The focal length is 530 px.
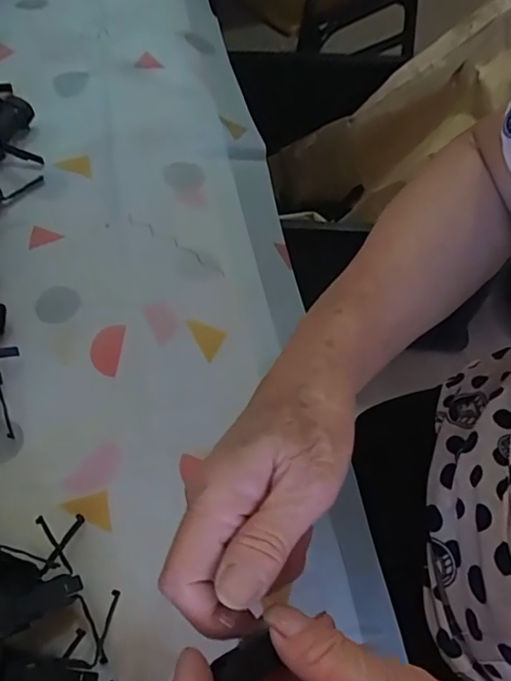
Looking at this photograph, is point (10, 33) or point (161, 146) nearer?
point (161, 146)

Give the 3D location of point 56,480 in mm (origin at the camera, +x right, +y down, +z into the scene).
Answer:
(-123, 88, 312)

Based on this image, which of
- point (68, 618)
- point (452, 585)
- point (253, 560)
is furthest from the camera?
point (452, 585)

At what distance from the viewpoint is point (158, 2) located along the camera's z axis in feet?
1.924

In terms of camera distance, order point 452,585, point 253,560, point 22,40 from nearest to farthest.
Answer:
point 253,560 → point 452,585 → point 22,40

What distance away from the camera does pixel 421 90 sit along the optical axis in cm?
99.7

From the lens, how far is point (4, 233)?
419mm

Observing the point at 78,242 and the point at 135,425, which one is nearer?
the point at 135,425

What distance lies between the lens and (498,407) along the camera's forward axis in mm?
357

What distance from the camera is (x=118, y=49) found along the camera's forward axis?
21.09 inches

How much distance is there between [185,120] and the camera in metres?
0.487

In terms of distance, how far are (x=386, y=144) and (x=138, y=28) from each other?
1.964 feet

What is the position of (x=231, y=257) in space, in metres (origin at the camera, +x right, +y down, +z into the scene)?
(-0.019, -0.056, 0.411)

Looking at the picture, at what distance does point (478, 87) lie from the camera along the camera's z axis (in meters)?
1.006

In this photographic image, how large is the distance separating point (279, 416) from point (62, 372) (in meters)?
0.190

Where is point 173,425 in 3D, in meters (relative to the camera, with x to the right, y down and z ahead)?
(-0.054, 0.058, 0.336)

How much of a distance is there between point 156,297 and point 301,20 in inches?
32.95

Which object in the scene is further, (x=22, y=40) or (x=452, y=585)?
(x=22, y=40)

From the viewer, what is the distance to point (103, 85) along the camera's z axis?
505 mm

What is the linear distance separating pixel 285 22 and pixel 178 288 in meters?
0.865

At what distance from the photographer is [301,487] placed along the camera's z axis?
20.5cm

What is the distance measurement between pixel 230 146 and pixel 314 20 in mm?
689

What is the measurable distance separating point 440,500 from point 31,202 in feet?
1.247
